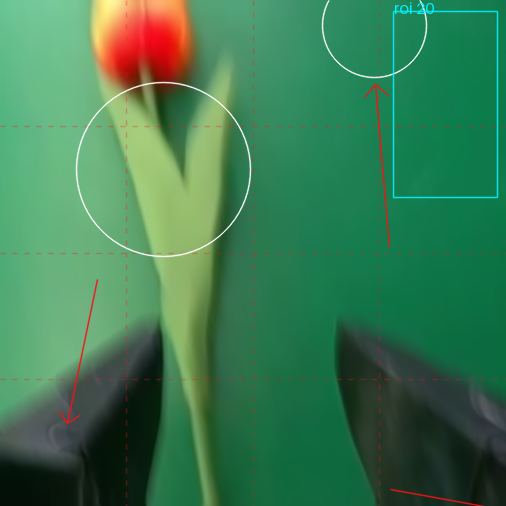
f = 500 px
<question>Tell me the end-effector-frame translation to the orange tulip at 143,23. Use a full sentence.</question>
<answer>Reaching the orange tulip at 143,23 means the fingers travel 3.0 cm left, 7.2 cm up and 7.7 cm forward.</answer>
